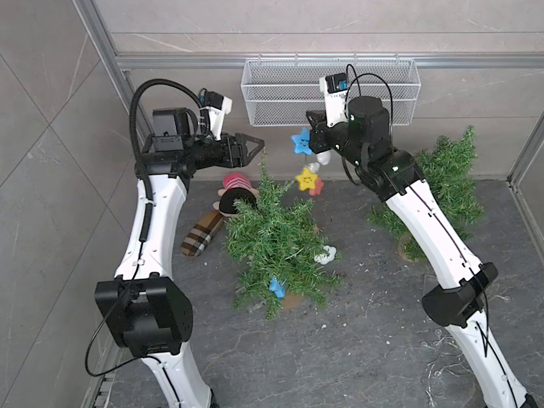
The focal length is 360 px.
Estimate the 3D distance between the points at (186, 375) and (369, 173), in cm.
43.8
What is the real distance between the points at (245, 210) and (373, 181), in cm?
29.9
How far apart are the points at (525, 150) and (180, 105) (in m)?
1.043
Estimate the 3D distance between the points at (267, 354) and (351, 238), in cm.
41.0
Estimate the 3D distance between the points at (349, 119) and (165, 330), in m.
0.424
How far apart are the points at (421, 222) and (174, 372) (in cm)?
45.3
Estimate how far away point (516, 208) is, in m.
1.181
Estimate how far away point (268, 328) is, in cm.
91.1
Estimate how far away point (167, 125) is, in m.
0.627
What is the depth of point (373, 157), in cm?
61.8
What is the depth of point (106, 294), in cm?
46.9
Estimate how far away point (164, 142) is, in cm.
63.6
